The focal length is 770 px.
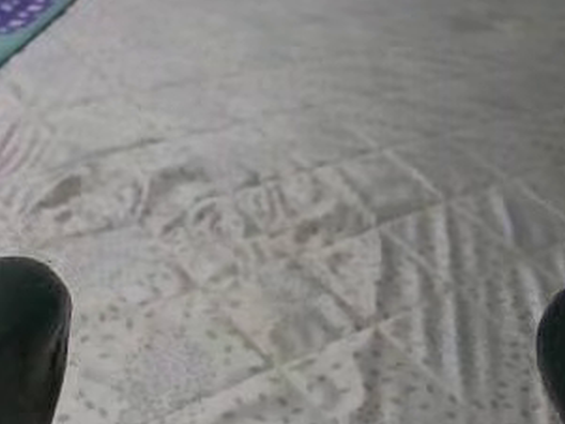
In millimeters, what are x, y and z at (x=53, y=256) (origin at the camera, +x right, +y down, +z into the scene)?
(-188, 37, 621)

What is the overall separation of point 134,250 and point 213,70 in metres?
0.349

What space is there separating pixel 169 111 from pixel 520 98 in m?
0.482

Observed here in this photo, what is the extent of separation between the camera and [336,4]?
1.170 metres

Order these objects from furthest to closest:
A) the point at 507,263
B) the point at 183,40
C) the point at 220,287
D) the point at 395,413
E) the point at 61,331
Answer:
the point at 183,40 → the point at 507,263 → the point at 220,287 → the point at 395,413 → the point at 61,331

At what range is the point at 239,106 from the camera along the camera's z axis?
87.1 cm

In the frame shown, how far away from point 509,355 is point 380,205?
0.207m

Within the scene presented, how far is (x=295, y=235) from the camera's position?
2.298 ft

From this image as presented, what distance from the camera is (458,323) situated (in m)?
0.645

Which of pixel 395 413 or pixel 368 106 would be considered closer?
pixel 395 413

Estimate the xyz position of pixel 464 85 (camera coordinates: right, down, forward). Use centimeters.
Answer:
(24.0, -16.6, 102.7)

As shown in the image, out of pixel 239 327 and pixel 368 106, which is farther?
pixel 368 106

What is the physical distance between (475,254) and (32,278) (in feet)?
2.201

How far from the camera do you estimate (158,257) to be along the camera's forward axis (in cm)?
64.3

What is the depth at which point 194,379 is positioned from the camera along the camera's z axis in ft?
1.788

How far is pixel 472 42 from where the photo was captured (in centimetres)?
115.2

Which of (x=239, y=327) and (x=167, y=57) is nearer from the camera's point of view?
(x=239, y=327)

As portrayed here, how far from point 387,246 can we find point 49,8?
0.544m

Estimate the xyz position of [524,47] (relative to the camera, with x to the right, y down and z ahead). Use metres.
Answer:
(0.366, -0.247, 1.179)

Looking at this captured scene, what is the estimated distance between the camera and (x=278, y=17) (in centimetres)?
108.9

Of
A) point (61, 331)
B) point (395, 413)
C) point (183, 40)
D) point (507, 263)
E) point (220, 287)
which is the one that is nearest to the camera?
point (61, 331)

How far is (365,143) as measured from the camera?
854mm

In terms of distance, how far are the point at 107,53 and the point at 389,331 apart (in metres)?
0.498
